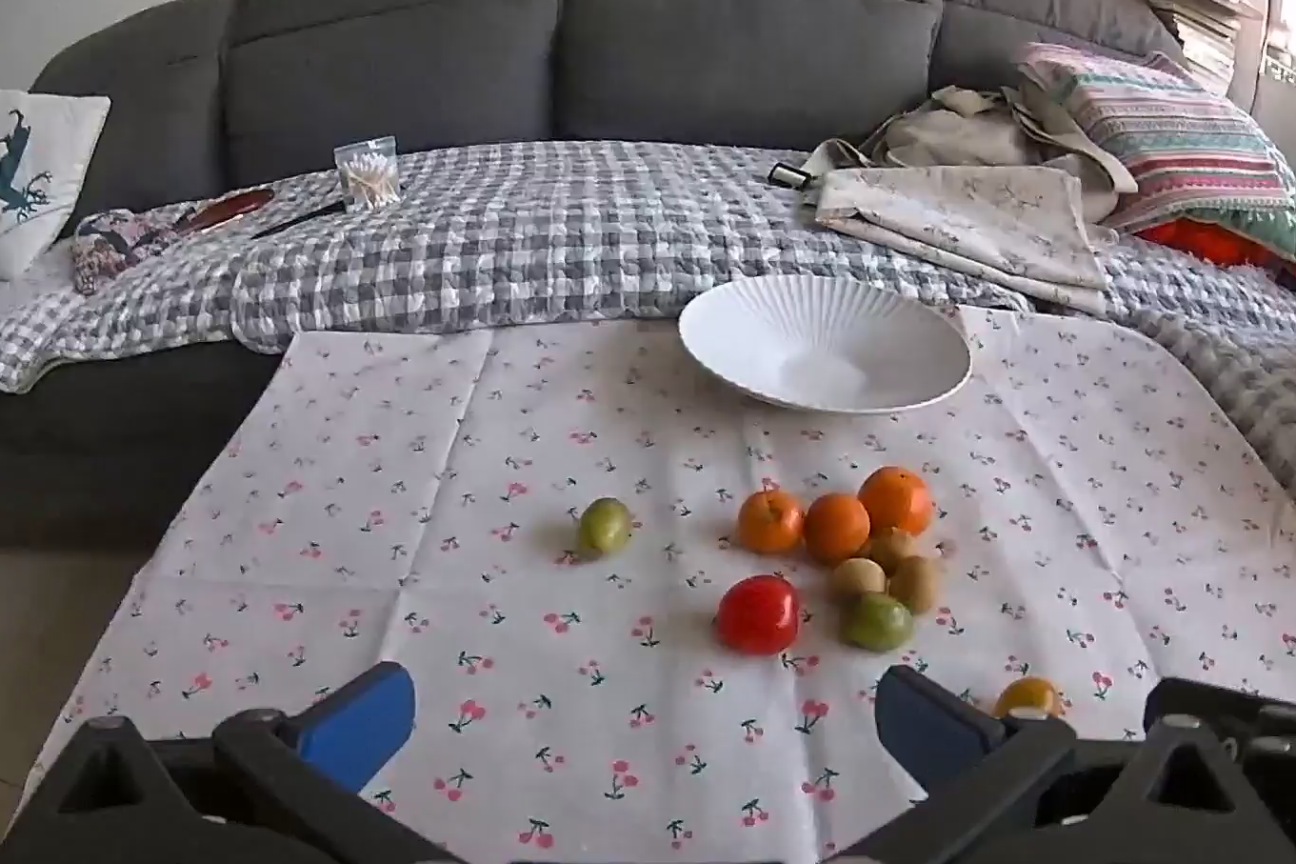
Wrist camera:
[request] Would you be wrong to say the cherry-print cloth at column 392, row 505 is in neither the centre nor the left of the picture?
[reply] yes
[request] If the photo were mistakenly rotated 180 degrees and then flipped top-to-bottom, which side of centre would the green fruit at column 879, row 621 be on, right or left?
[reply] left
